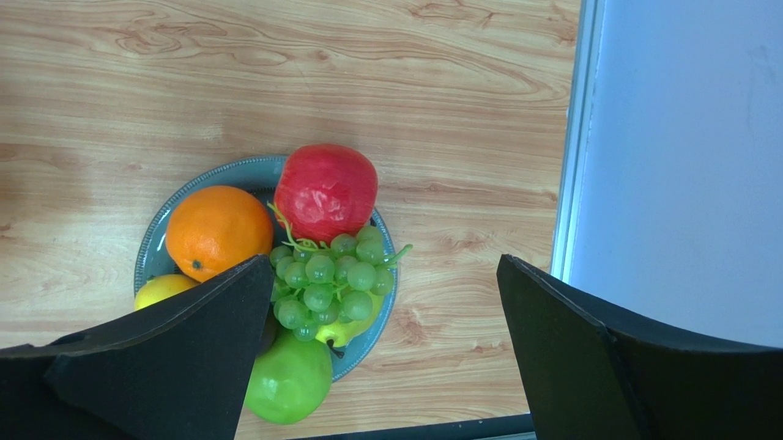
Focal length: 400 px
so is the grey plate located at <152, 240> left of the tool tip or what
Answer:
yes
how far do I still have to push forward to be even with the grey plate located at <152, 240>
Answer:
10.4 centimeters
